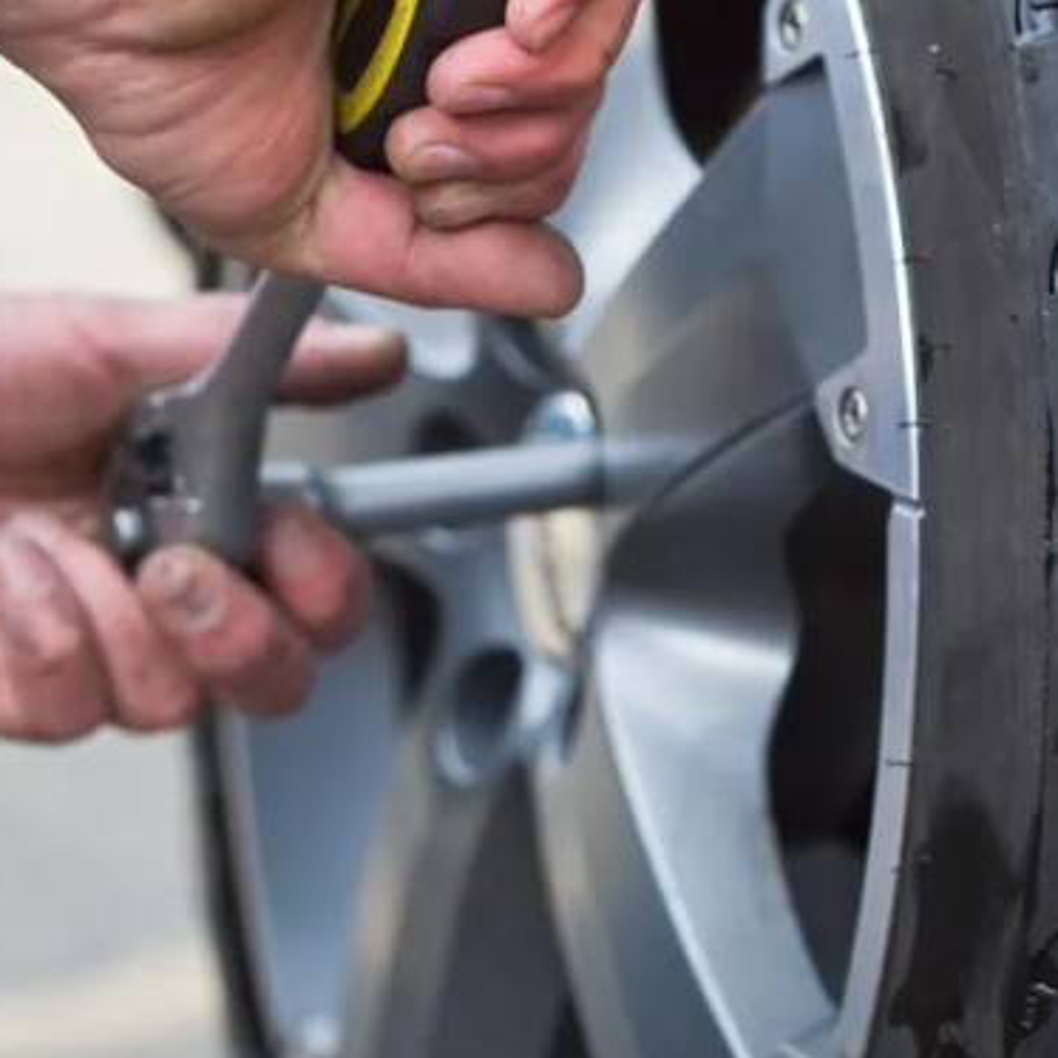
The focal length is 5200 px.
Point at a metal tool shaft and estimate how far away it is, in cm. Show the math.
Position in the image: (446, 486)
Endpoints: (268, 494), (602, 477)
Size in the image = sqrt((602 - 268)^2 + (494 - 477)^2) = 334 px
Physical size: about 7.3 cm
Depth = focal length * physical size / size in the image = 5200 * 7.3 / 334 = 113.7 cm
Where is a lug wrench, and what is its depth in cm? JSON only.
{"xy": [231, 398], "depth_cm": 115.1}
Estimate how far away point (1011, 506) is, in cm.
93.4
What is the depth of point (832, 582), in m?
1.10
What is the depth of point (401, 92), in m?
0.98
